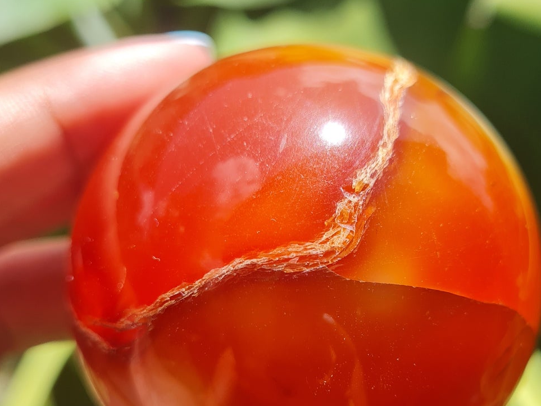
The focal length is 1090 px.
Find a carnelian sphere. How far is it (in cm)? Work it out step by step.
Location: (307, 280)
Edge pixels: (102, 400), (512, 159)
Size in pixels = sqrt((512 - 102)**2 + (400 - 159)**2) = 476 px
Real size ~ 5.8 cm
Distance from the camera = focal length * real size / size in pixels = 1090 * 5.8 / 476 = 13.3 cm
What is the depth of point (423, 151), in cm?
13.5
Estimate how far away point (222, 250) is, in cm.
13.0
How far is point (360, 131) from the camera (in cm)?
13.4
